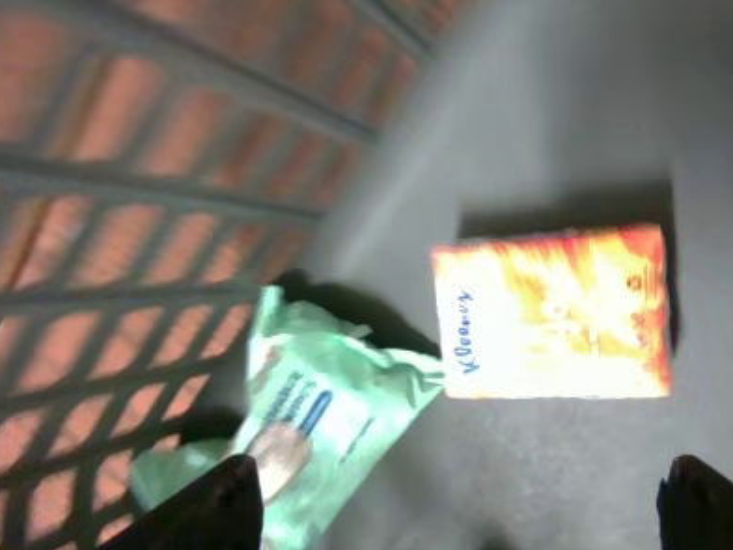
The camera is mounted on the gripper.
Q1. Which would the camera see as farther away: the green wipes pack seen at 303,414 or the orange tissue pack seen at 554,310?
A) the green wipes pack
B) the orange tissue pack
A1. A) the green wipes pack

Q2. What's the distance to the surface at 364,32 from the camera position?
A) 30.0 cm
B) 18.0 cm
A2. B) 18.0 cm

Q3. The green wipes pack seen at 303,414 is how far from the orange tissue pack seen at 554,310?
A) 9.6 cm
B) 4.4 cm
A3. A) 9.6 cm

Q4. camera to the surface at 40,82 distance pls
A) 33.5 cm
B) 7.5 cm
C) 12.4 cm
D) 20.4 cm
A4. C) 12.4 cm

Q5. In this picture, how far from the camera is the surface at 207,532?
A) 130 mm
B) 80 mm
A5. B) 80 mm

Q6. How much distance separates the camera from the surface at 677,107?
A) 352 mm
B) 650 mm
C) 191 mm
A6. C) 191 mm

